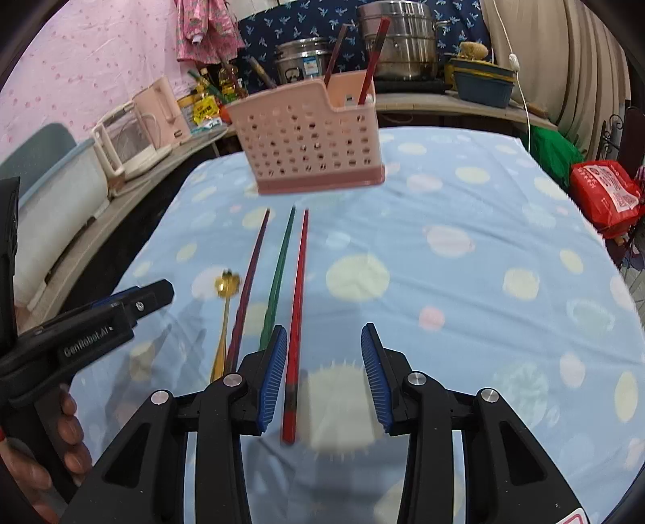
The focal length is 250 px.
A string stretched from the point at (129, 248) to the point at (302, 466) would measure 32 in.
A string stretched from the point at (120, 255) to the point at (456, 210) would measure 34 in.
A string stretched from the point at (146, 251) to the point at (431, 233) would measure 16 in.
